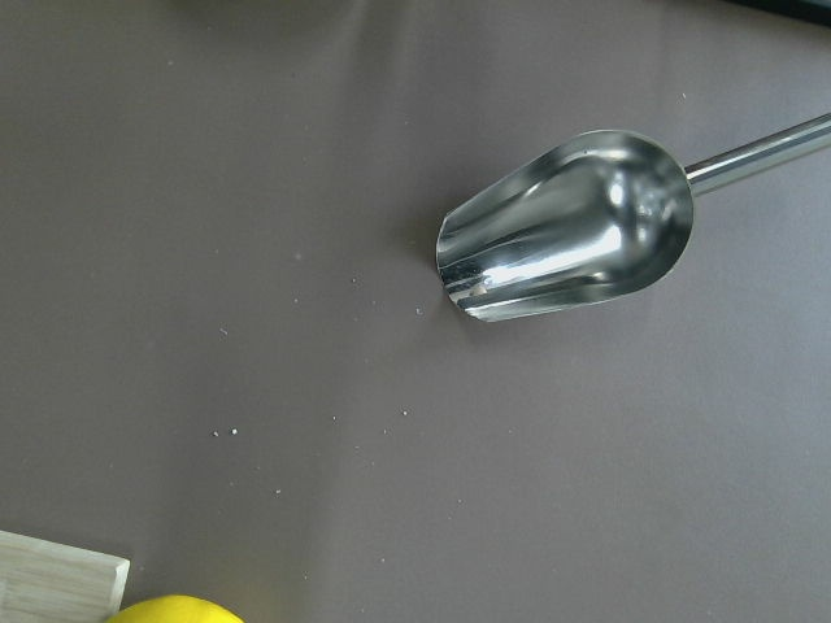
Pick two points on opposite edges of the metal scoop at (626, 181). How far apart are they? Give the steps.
True size ≈ 8.8 cm
Edges: (599, 131), (672, 266)
Apparent size = √((672 - 599)² + (266 - 131)²) = 153 px
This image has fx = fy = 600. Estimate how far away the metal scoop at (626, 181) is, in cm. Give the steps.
Distance from the camera = focal length · true size / apparent size = 600 · 8.8 / 153 = 34.5 cm
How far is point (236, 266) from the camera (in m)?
0.368
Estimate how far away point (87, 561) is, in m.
0.343
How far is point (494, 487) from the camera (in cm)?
36.1
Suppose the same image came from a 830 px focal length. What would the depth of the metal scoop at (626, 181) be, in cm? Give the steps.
Distance from the camera = focal length · true size / apparent size = 830 · 8.8 / 153 = 47.7 cm
